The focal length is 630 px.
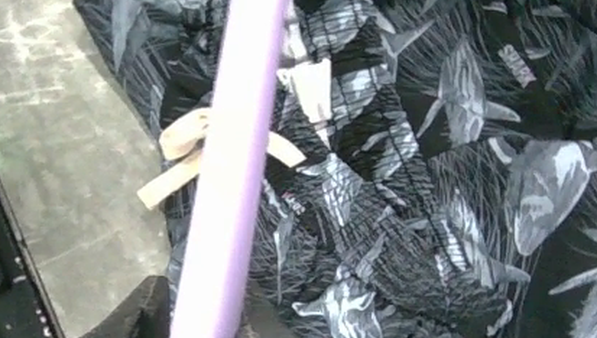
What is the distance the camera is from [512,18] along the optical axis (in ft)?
1.242

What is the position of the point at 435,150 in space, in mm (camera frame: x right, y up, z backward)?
(77, 10, -370)

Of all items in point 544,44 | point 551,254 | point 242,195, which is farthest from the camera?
point 544,44

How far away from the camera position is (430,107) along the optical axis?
1.242 ft

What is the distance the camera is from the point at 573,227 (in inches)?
12.97

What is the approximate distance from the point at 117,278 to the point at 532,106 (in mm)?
262

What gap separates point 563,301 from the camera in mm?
327

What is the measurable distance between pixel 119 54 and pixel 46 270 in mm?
146

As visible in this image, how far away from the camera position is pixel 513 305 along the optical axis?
347 millimetres

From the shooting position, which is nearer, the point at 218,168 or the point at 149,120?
the point at 218,168

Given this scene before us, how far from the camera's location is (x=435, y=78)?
39.1 centimetres

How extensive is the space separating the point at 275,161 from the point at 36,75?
190 mm

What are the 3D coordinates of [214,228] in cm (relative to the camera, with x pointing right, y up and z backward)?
(-1.6, -1.1, -11.4)

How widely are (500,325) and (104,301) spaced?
8.91 inches

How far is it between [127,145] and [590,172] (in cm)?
26.8

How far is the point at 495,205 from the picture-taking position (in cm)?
35.1

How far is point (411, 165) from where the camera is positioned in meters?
0.369

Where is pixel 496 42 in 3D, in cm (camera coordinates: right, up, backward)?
(11.1, 7.1, -37.7)

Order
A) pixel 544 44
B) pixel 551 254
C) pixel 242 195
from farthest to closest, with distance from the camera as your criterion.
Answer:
1. pixel 544 44
2. pixel 551 254
3. pixel 242 195

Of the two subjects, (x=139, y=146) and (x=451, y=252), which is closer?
(x=451, y=252)

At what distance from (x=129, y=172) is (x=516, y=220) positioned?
0.759 ft

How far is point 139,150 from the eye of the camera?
1.321 ft
